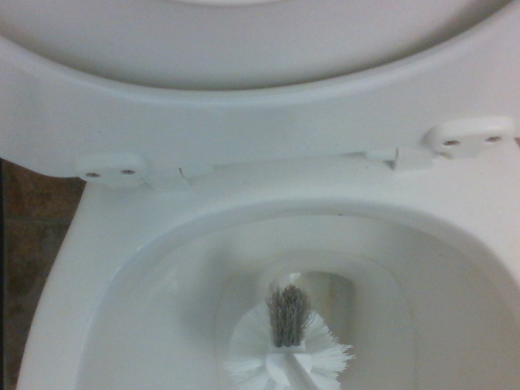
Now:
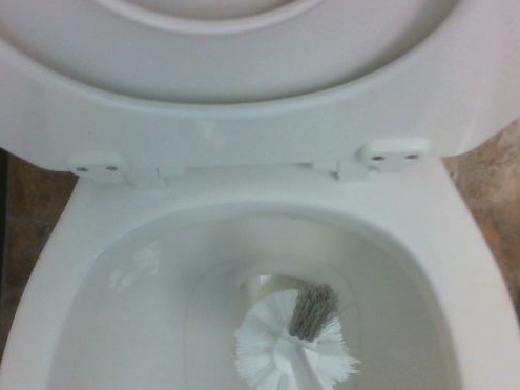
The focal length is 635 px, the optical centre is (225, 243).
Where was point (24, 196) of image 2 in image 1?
[22, 196]
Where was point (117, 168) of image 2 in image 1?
[133, 171]
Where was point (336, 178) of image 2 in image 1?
[392, 167]
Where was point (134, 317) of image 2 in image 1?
[158, 334]
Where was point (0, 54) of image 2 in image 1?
out of view
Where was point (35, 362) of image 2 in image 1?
out of view
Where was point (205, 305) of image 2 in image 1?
[232, 311]
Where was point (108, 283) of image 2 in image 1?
[128, 300]
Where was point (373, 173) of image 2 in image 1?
[439, 160]
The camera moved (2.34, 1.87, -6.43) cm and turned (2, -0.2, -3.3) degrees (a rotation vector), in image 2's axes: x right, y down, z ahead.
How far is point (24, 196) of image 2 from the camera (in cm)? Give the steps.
In image 1: (22, 196)
Lens distortion: small
With the camera's turn undone = (22, 196) rotated by (-2, 0.2, 3.3) degrees = (27, 207)
Disparity in y = 207 − 196 = 11 px
Pixels from centre = 207 − 243 = -36 px
Depth = (focal length × move down − pixels from centre × move ahead) ÷ disparity = (635 × 1.87 − (-36) × (-6.43)) ÷ 11 = (1187.45 − 231.48) ÷ 11 = 955.97 ÷ 11 = 86.9 cm
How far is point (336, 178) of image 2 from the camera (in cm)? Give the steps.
In image 1: (392, 167)
Lens distortion: small
With the camera's turn undone = (392, 167) rotated by (-2, 0.2, 3.3) degrees = (397, 199)
Disparity in x = 397 − 336 = 61 px
Pixels from centre = 397 − 225 = 172 px
Depth = (focal length × move right − pixels from centre × move ahead) ÷ disparity = (635 × 2.34 − 172 × (-6.43)) ÷ 61 = (1485.9 − (-1105.96)) ÷ 61 = 2591.86 ÷ 61 = 42.5 cm
